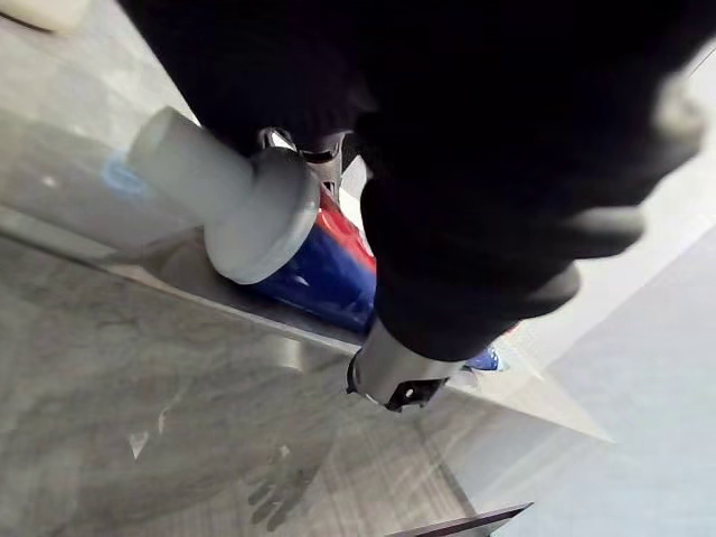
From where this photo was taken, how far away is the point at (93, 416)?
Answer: Relative to the camera, the point at (93, 416) sits at a depth of 82 mm.
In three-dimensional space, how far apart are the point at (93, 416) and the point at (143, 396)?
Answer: In the real scene, the point at (93, 416) and the point at (143, 396) are separated by 34 mm, point to point.
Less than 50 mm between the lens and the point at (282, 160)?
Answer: no
